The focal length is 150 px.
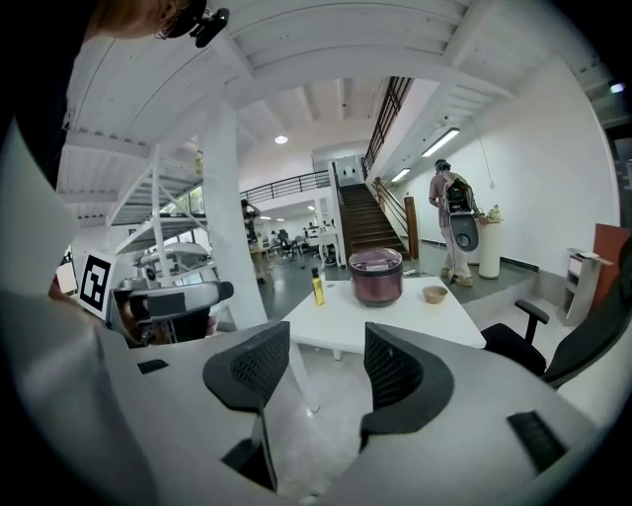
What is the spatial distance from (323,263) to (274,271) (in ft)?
4.84

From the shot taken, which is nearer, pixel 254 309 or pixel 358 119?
pixel 254 309

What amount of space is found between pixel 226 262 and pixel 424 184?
498.2cm

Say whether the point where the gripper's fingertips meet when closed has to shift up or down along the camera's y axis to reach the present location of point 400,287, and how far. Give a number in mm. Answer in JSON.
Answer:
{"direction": "down", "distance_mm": 98}

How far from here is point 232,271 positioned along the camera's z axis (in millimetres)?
1156

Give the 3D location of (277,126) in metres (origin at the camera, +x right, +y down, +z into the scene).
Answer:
(-2.092, -5.671, 5.445)

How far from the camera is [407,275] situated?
7.364 feet

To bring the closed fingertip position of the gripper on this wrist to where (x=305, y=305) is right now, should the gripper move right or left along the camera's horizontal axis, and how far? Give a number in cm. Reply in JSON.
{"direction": "left", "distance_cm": 9.2}

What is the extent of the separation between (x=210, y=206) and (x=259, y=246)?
141.9 centimetres

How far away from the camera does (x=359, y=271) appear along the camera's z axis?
59.6cm

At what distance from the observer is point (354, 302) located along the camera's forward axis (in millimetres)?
720

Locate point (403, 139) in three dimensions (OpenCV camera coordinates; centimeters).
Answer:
(148.3, -209.3, 220.2)

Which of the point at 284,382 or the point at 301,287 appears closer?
the point at 284,382

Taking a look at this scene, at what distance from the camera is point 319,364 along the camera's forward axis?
1138mm

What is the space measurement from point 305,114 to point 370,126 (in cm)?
309.8

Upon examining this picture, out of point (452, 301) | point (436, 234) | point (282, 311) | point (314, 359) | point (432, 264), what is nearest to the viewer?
point (452, 301)

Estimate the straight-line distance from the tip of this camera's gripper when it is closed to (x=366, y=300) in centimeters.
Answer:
56.1

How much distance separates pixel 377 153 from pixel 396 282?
15.804ft

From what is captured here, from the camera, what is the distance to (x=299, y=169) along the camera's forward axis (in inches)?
261.45

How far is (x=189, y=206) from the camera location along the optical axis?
540.6cm

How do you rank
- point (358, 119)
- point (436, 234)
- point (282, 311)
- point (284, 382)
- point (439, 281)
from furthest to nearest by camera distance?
point (358, 119) > point (436, 234) > point (282, 311) > point (284, 382) > point (439, 281)

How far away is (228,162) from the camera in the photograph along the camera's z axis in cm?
109.3

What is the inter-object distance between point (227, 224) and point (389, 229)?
358.9cm

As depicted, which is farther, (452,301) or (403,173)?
(403,173)

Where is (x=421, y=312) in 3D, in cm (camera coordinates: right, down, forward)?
(39.9, 25.1, 52.4)

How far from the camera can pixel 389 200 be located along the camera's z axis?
3.76m

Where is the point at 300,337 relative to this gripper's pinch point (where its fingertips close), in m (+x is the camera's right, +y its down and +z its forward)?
(-0.085, 0.287, 0.431)
